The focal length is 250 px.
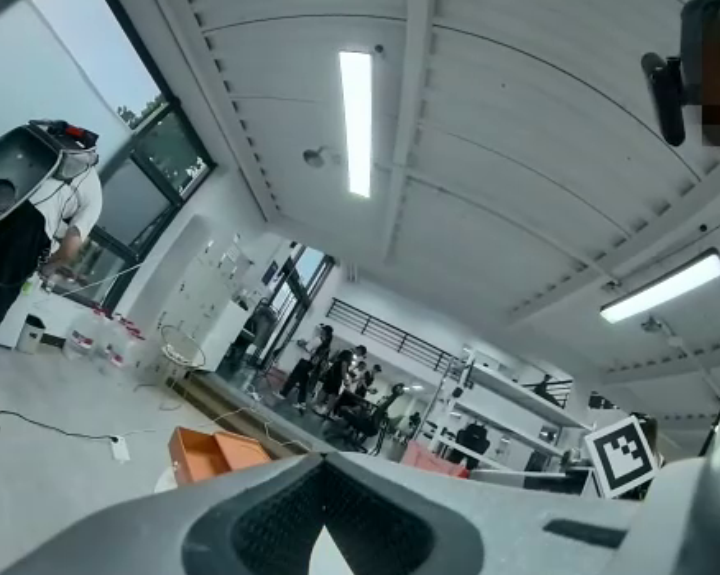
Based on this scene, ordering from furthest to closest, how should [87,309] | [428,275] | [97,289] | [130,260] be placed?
[428,275] > [130,260] > [97,289] > [87,309]

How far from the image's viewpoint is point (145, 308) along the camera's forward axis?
1968 millimetres

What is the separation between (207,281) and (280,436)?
1988mm

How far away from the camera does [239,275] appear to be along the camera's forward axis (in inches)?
119.61

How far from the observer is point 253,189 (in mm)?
3208

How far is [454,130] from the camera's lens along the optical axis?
1778 millimetres

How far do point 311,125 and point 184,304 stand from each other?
225.1 cm

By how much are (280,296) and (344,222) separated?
331.6 centimetres

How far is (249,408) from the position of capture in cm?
262.3

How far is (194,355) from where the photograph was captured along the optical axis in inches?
100.52

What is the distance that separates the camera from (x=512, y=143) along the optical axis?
163.8cm

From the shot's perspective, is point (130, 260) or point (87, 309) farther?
point (130, 260)

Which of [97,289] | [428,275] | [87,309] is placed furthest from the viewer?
[428,275]

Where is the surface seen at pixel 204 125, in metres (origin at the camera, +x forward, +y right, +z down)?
(2.280, -1.623, -1.890)

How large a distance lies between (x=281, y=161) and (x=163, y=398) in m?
3.034

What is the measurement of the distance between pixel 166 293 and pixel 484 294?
12.618 ft

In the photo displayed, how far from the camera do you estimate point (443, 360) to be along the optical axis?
622.3 cm

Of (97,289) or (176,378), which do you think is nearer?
(97,289)

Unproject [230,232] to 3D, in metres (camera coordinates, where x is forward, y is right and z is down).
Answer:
(2.640, -1.453, -0.679)

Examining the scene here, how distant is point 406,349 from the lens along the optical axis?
6.292 m

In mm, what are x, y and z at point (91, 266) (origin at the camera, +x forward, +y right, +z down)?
(1644, -2593, -343)

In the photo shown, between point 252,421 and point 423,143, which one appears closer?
point 423,143

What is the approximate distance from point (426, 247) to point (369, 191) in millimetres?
1217
